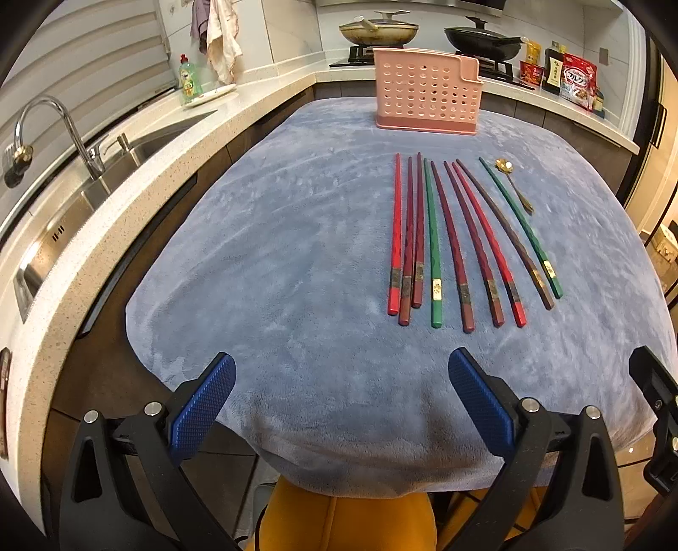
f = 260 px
What's the distance to the pink perforated utensil holder at (426, 102) from the camera position (cm)? Format: JSON
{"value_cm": 34.3}
Find which of the spot at pixel (421, 262) and the small gold spoon at (515, 185) lies farther from the camera. Format: JSON
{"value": "small gold spoon at (515, 185)"}
Depth of the blue-grey cloth at (276, 254) minus depth of the spot at pixel (502, 357) (cm)? Format: JSON
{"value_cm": 7.8}
Less than 8.7 centimetres between the lens and the spot at pixel (529, 357)? Format: JSON
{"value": false}
